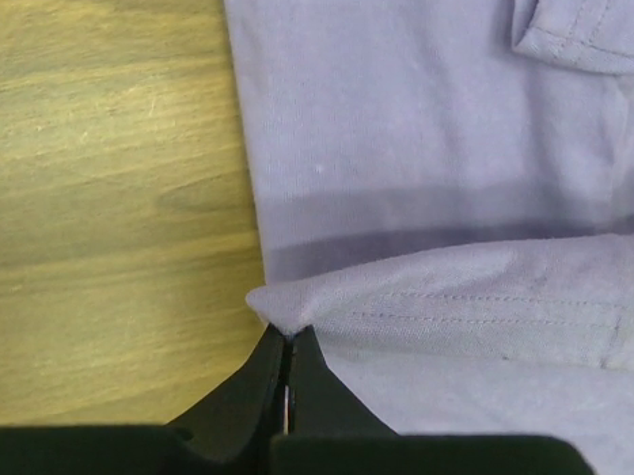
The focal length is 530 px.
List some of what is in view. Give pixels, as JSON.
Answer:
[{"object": "stitched hem band", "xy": [486, 310]}]

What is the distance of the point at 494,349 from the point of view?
0.198m

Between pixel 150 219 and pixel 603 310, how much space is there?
0.532 ft

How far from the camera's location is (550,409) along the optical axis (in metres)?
0.216

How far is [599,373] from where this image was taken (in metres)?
0.215

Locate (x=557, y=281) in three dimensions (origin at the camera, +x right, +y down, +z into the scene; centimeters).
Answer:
(8.2, 1.5, 18.1)

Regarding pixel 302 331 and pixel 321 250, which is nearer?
pixel 302 331

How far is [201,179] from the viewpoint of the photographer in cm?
17.6

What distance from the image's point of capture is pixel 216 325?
0.620 ft

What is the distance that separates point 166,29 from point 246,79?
28 mm

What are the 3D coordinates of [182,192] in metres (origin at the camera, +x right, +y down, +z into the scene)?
(-0.044, -0.015, 0.176)

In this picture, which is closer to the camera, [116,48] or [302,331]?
[302,331]

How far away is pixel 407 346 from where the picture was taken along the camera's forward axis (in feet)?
0.622

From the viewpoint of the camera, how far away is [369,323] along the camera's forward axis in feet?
0.576

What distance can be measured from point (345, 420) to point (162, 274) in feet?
0.388

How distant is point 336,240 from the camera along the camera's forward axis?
7.36 inches

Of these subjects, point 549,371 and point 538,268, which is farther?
point 549,371

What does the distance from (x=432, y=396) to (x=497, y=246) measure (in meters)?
0.066
